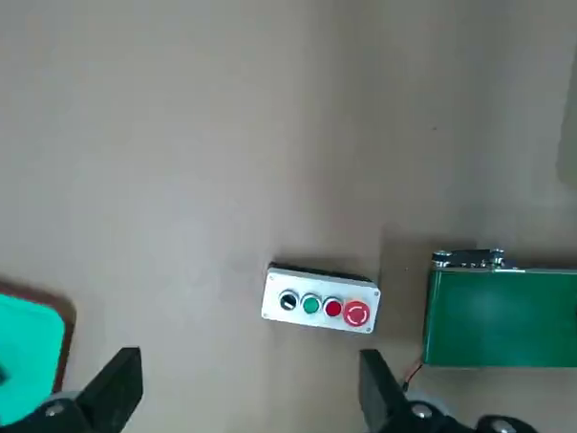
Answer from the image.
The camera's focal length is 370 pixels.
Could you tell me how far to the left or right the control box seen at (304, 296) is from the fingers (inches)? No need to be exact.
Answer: Just about 2 inches right.
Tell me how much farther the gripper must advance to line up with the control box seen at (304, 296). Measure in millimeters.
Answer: 378 millimeters ahead.
